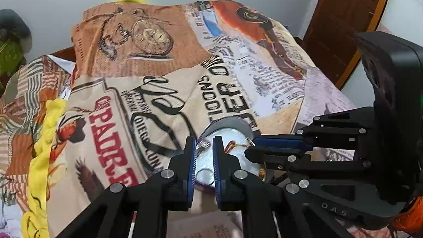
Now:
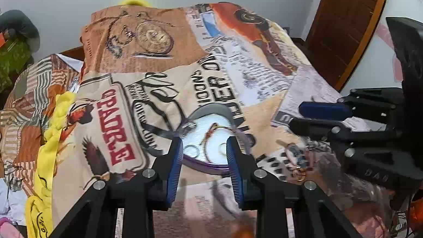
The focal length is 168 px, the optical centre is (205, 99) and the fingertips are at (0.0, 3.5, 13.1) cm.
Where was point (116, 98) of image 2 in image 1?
[112, 111]
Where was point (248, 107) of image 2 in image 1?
[263, 118]
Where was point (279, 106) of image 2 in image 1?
[296, 117]
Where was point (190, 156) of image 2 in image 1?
[205, 183]
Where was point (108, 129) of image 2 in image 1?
[104, 150]
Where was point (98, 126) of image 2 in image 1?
[92, 146]
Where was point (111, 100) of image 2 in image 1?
[106, 113]
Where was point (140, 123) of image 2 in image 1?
[142, 142]
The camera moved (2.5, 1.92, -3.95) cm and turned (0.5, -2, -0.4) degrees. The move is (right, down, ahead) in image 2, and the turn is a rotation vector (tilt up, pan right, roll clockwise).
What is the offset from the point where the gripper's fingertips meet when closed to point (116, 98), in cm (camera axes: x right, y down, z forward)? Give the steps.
Same point in image 1: (112, 111)
Lens distortion: large, but it has little effect on this depth
Corrected for the turn = (112, 111) rotated by (-0.5, 2, 0.4) degrees = (119, 112)
Parallax in y = 112 - 98 = 14 px
Pixels from centre = 112 - 99 = 13 px
Depth = (focal length * move down - pixels from centre * move ahead) / parallax = (168 * 1.92 - 13 * (-3.95)) / 14 = (322.56 - (-51.35)) / 14 = 373.91 / 14 = 26.7 cm
Right of the camera: about -15.6 cm
Down from the camera: about -0.1 cm
From the fingertips = (right, down, depth) - fingertips = (-15.6, -0.1, 26.7) - (0.0, 3.5, 13.1) = (-15.6, -3.6, 13.6) cm
Between the fingers? no
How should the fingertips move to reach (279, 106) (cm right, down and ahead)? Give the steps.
Same point in image 1: (296, 117)
Lens distortion: too large to triangulate
Depth: about 27.0 cm
Right of the camera: about 12.7 cm
Down from the camera: about 1.2 cm
From the fingertips = (right, down, depth) - fingertips = (12.7, 1.2, 27.0) - (0.0, 3.5, 13.1) = (12.7, -2.3, 13.9) cm
Between the fingers? no
